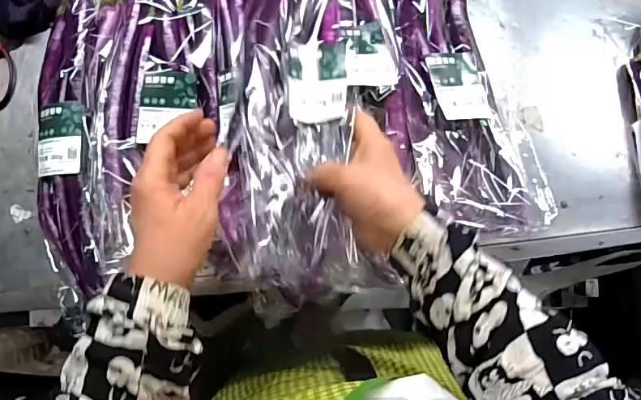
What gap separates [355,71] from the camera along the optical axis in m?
0.504

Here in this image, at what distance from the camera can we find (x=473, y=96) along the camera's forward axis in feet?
1.707

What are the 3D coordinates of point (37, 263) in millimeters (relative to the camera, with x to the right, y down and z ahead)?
(-322, 68, 502)

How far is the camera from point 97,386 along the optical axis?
302mm

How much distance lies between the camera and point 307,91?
0.458 metres

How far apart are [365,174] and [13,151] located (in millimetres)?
429

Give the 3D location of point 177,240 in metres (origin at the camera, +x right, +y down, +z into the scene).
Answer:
(-0.097, 0.027, 0.329)

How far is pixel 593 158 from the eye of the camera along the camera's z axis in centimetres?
59.1

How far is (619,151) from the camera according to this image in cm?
60.2

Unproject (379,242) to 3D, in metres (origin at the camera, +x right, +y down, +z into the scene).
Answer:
(0.047, 0.033, 0.393)

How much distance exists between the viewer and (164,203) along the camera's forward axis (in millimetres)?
337

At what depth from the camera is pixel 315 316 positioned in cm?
130.2

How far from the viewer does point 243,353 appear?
1269mm
